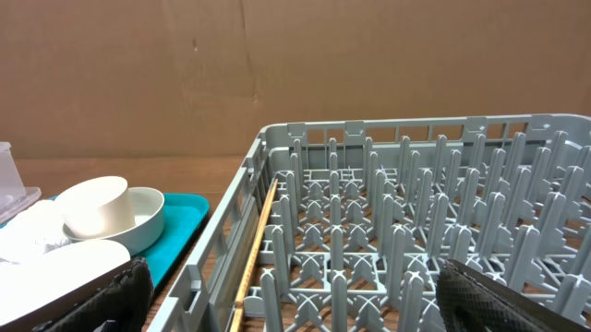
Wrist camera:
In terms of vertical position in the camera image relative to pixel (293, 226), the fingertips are further down.
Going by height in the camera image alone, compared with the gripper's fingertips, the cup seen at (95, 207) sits higher.
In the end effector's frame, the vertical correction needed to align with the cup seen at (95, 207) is 10.7 cm down.
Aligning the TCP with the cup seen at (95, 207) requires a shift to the left.
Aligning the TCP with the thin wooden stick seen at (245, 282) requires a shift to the left.
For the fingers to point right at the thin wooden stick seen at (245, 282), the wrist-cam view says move down.
